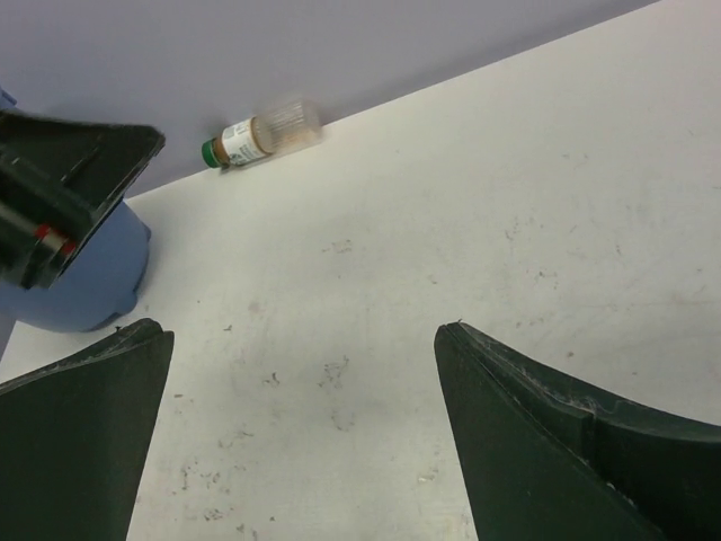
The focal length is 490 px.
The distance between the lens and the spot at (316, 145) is 64.3 centimeters.
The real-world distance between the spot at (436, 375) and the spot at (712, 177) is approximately 27.0 centimeters.
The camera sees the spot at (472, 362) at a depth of 12.1 centimeters.
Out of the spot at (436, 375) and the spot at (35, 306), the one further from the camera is the spot at (35, 306).
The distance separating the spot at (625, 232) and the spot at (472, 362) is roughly 35.8 centimeters.
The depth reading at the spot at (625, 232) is 42.1 centimeters.
